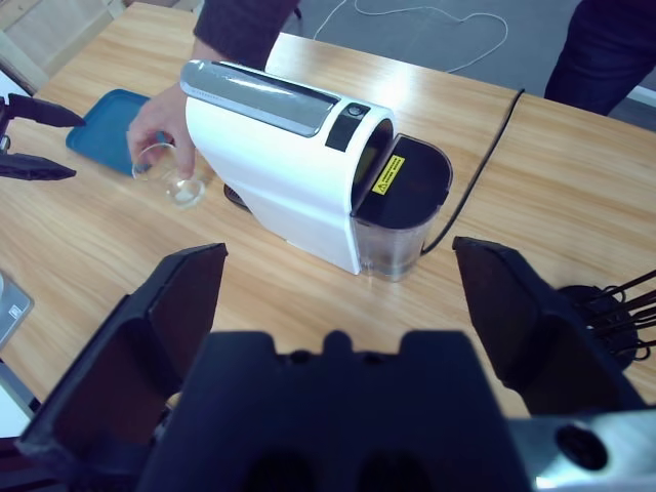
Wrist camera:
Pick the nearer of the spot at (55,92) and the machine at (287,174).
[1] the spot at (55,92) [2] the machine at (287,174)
2
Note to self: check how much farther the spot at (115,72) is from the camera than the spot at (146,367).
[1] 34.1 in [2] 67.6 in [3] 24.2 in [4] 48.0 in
3
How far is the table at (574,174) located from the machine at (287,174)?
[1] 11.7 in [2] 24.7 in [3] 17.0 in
3
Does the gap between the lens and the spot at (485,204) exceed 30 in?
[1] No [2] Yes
1
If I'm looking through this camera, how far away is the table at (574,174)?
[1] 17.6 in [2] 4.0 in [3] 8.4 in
1
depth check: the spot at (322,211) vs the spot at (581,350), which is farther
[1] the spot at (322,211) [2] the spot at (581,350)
1
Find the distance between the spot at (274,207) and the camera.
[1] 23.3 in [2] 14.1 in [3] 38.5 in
2
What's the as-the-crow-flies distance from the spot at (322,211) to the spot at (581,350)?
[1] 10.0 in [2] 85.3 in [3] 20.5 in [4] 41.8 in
1
